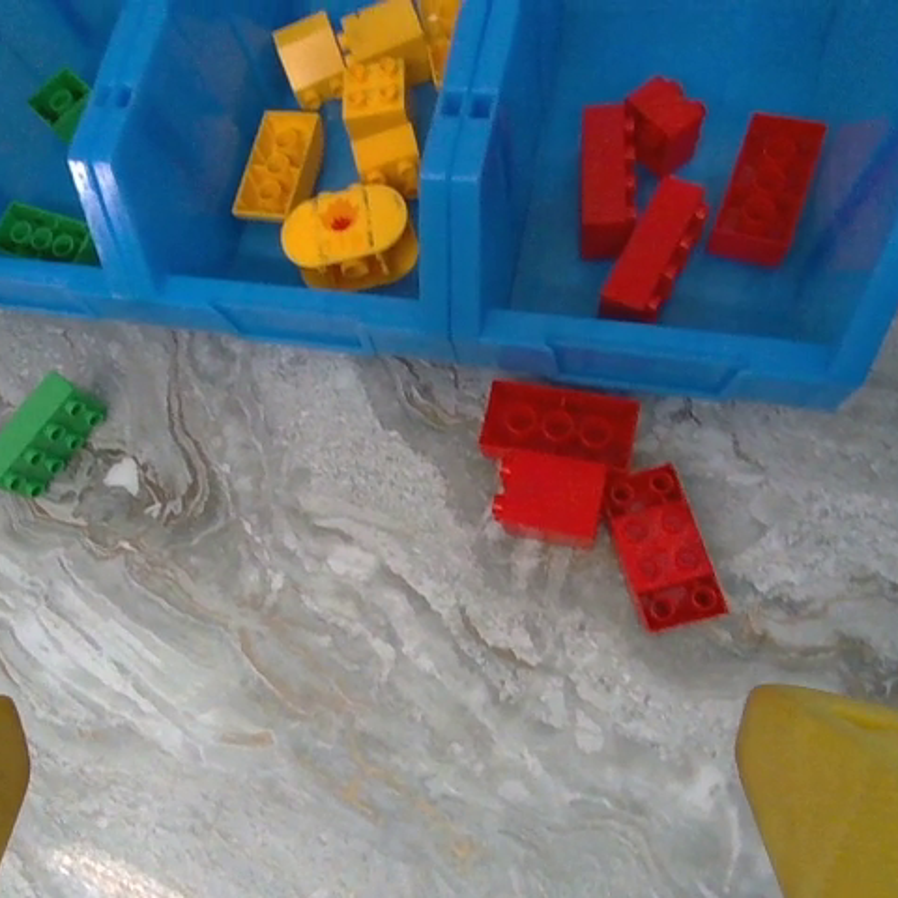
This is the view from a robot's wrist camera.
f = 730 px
To put the blue bin at (300, 309) where the askew outer red brick at (666, 547) is, should it go right or left in the photo?
=> Right
in the frame, does the orange-yellow bricks sit left or right of the askew outer red brick at (666, 547)?
=> Left
Quick one: in the image, is the askew outer red brick at (666, 547) down or up from the orange-yellow bricks?
=> Down
In the camera image, is the blue bin at (300, 309) up or down from the askew outer red brick at (666, 547)?
=> Up
